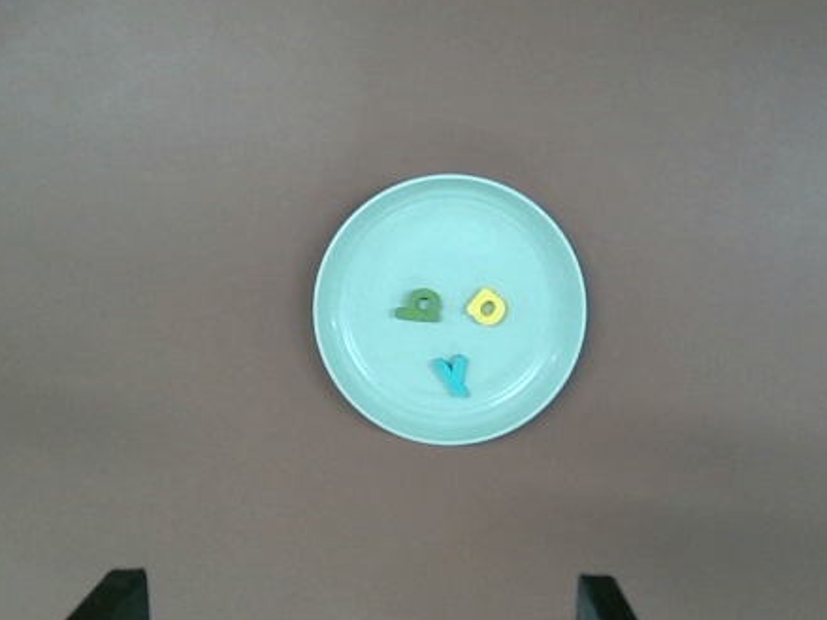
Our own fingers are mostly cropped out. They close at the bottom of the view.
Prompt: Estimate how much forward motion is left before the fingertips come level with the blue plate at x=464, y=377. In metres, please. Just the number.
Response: 0.392

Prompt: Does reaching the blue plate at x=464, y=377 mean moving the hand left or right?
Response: right

